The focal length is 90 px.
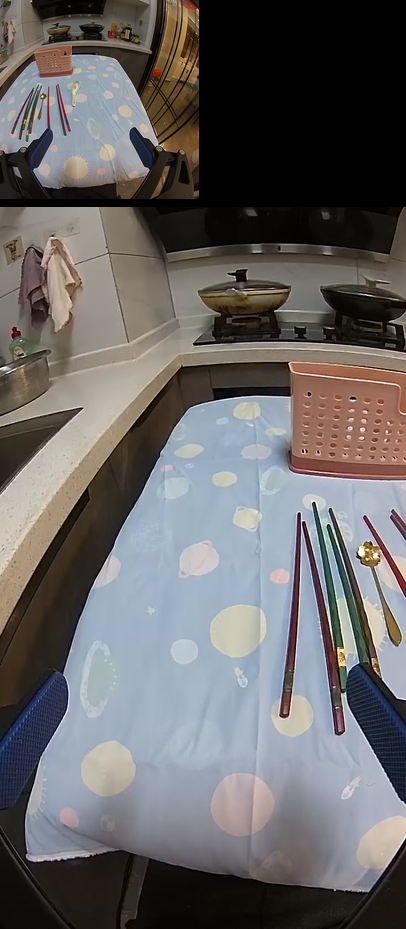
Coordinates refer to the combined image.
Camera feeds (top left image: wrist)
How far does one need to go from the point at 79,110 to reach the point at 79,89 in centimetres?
11.0

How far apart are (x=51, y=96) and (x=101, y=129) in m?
0.23

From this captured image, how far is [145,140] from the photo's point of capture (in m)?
0.08

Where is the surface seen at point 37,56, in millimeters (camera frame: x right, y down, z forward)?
(-286, -209, 346)

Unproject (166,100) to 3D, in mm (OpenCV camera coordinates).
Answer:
(735, 3, 853)

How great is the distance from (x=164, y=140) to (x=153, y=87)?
68.6cm

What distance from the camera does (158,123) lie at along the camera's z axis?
3.220 feet

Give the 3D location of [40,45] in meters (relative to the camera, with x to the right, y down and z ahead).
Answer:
(-0.681, -0.656, 0.824)

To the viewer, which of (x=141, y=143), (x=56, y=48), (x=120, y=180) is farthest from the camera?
(x=56, y=48)

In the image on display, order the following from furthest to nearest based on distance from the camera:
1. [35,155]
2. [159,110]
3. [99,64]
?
[159,110], [99,64], [35,155]

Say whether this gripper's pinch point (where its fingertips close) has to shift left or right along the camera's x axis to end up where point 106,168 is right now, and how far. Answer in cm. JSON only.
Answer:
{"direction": "right", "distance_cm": 3.0}

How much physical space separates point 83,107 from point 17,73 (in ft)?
2.14

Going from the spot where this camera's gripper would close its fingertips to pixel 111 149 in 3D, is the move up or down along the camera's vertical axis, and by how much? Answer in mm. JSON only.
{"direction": "down", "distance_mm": 93}

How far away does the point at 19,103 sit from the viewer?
29.4cm

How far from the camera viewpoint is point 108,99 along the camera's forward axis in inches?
14.16

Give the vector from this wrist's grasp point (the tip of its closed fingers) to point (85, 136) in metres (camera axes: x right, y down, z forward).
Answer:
(-0.029, 0.061, 0.122)

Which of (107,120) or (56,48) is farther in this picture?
(56,48)

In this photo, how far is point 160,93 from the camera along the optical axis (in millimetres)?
930

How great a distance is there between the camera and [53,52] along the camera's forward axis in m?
0.35

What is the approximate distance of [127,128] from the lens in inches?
11.02

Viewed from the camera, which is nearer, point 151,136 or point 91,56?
point 151,136

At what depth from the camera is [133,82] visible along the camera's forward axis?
1.26 metres

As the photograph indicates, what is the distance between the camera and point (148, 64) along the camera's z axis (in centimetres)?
105.9

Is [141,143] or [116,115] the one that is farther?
[116,115]

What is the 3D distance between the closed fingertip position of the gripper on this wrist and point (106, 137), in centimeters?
14.6

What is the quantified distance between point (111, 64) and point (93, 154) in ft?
1.76

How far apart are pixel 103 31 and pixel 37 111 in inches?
57.09
